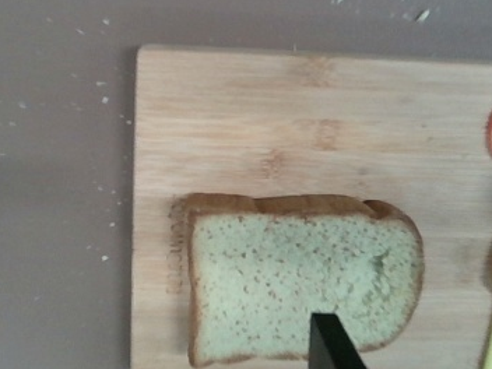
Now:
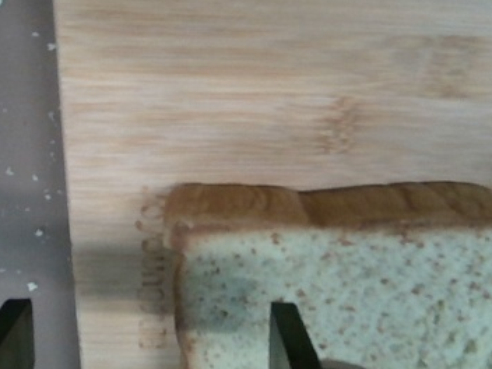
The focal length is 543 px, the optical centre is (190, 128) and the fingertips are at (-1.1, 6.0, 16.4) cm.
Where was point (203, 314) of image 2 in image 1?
[203, 262]
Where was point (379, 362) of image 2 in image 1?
[300, 296]
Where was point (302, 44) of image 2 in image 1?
[253, 123]
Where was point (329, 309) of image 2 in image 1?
[270, 261]
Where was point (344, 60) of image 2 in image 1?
[274, 131]
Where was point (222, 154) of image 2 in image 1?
[214, 177]
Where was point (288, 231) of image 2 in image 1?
[246, 214]
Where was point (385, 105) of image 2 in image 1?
[295, 153]
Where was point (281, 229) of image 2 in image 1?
[243, 214]
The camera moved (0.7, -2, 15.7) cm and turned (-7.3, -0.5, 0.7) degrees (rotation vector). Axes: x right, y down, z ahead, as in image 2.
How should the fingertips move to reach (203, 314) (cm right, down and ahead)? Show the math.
Same point in image 1: (203, 262)
Lens distortion: small
Without the rotation = (203, 262) rotated by (7.3, 0.5, -0.7) degrees = (209, 190)
Parallax in y = 190 − 314 = -124 px
Pixels from centre = 190 − 128 = 62 px
Depth = (focal length × move down − pixels from centre × move ahead) ÷ parallax = (543 × (-2) − 62 × 15.7) ÷ (-124) = (-1086 − 973.4) ÷ (-124) = -2059.4 ÷ (-124) = 16.6 cm
Right of the camera = (x − centre x) × depth ÷ focal length = (203 − 190) × 16.6 ÷ 543 = 0.4 cm
Down from the camera = (y − centre y) × depth ÷ focal length = (314 − 128) × 16.6 ÷ 543 = 5.7 cm
From the fingertips = (right, down, depth) − fingertips = (0.4, 5.7, 16.6) − (-1.1, 6.0, 16.4) = (1.5, -0.3, 0.2) cm
Would closing now pinch that exact spot? yes
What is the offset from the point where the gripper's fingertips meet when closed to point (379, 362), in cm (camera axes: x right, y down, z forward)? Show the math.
Same point in image 1: (300, 296)
Lens distortion: small
Without the rotation = (300, 296) rotated by (7.3, 0.5, -0.7) degrees = (303, 222)
Parallax in y = 222 − 362 = -140 px
Pixels from centre = 222 − 128 = 94 px
Depth = (focal length × move down − pixels from centre × move ahead) ÷ parallax = (543 × (-2) − 94 × 15.7) ÷ (-140) = (-1086 − 1475.8) ÷ (-140) = -2561.8 ÷ (-140) = 18.3 cm
Right of the camera = (x − centre x) × depth ÷ focal length = (379 − 190) × 18.3 ÷ 543 = 6.4 cm
Down from the camera = (y − centre y) × depth ÷ focal length = (362 − 128) × 18.3 ÷ 543 = 7.9 cm
From the fingertips = (right, down, depth) − fingertips = (6.4, 7.9, 18.3) − (-1.1, 6.0, 16.4) = (7.5, 1.9, 1.9) cm
Would closing now pinch that exact spot? no
